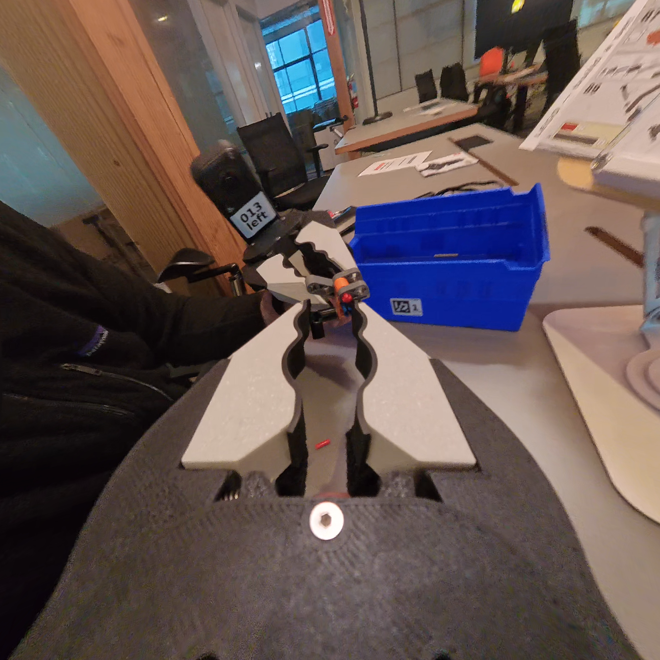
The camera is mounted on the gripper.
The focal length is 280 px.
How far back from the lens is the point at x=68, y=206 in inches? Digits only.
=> 88.3
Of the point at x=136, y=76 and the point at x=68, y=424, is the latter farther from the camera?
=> no
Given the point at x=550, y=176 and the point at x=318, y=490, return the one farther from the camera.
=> point at x=550, y=176
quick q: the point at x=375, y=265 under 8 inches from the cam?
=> no
